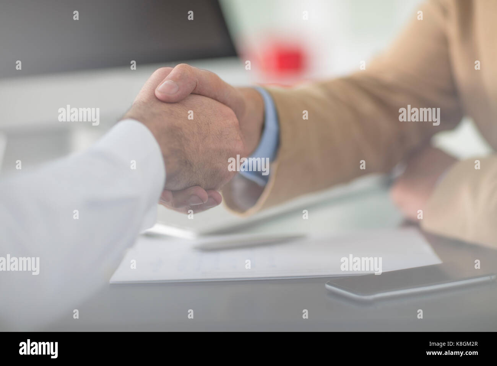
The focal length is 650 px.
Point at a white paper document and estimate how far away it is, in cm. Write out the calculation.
Position in the image: (274, 258)
Edge pixels: (117, 268), (431, 250)
Apparent size = √((431 − 117)² + (268 − 250)²) = 315 px
Real size ≈ 28.0 cm
Distance = focal length × real size / apparent size = 650 × 28.0 / 315 = 57.8 cm
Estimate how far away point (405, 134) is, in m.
0.842
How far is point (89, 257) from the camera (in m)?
0.453
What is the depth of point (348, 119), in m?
0.792
